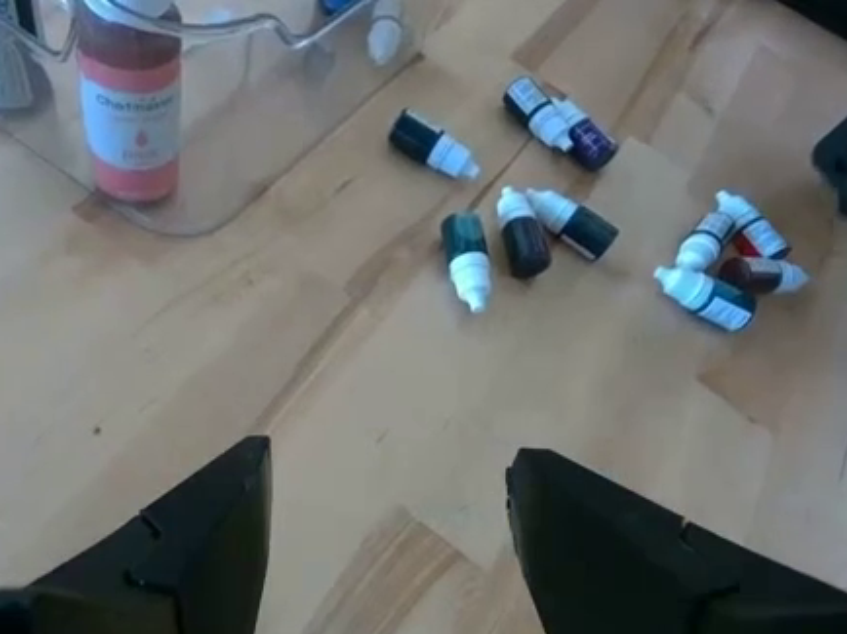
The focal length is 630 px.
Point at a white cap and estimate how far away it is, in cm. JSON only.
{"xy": [471, 266], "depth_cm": 27.6}
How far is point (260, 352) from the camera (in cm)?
25.0
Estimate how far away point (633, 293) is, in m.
0.313
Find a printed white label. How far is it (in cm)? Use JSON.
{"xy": [131, 119], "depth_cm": 22.9}
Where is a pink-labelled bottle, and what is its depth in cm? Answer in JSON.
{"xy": [127, 55], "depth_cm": 20.8}
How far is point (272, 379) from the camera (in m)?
0.245
